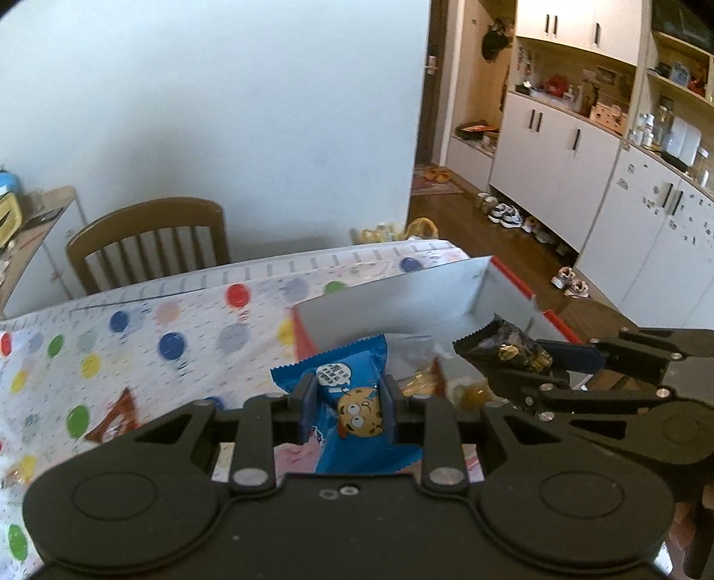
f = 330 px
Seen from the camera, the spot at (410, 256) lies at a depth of 0.564 m.
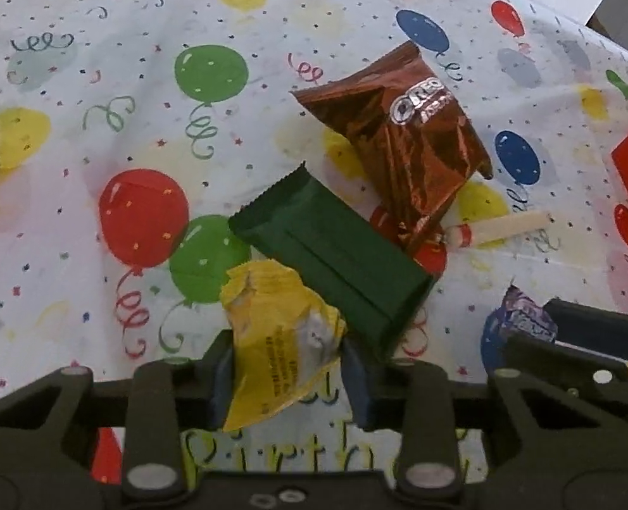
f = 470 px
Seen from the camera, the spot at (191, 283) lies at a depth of 0.183 m.
